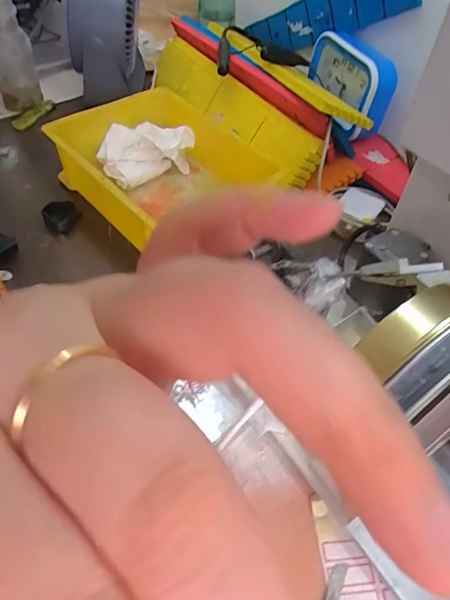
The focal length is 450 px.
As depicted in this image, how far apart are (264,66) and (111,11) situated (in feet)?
0.777

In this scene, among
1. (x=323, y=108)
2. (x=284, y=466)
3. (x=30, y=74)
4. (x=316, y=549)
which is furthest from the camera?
(x=30, y=74)

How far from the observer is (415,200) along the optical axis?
36.1cm

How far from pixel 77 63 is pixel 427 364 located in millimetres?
747

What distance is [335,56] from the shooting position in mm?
606

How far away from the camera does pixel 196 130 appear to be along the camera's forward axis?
66.1 centimetres

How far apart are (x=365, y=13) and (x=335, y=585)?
63.2cm

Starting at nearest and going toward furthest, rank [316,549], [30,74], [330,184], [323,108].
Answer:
[316,549]
[323,108]
[330,184]
[30,74]

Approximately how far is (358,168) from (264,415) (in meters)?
0.366

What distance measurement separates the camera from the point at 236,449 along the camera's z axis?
0.363 meters

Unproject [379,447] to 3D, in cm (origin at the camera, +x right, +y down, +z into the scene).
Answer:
(2.1, 2.0, 6.1)

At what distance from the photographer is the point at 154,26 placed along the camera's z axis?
80.4 cm

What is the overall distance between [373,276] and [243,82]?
0.432 meters

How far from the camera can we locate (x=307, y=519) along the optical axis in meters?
0.331

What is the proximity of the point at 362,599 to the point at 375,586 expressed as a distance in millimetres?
12

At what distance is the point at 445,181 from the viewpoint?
1.084 feet

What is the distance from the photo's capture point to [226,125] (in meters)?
0.615

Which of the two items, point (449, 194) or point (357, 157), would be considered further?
point (357, 157)

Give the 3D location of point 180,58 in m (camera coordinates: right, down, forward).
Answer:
(-0.068, -0.364, 0.658)

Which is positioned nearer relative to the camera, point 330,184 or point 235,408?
point 235,408

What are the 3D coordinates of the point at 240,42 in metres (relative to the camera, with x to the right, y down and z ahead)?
(0.024, -0.389, 0.657)

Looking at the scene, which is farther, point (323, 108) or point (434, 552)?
point (323, 108)

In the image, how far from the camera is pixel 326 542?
32.2 centimetres
